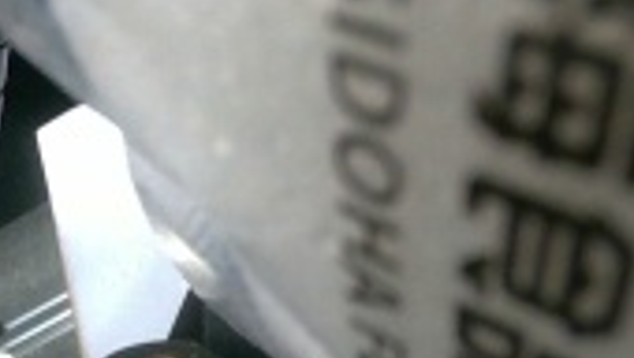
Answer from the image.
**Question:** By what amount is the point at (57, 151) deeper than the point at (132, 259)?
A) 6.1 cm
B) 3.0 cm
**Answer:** A)

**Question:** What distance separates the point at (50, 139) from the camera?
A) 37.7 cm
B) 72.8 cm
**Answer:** A)

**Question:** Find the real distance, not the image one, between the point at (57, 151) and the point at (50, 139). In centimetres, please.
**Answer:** 1.0 cm.

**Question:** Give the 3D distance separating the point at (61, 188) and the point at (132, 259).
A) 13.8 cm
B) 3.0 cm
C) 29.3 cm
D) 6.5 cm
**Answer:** D)

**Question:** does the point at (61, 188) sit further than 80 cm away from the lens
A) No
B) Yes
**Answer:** A)

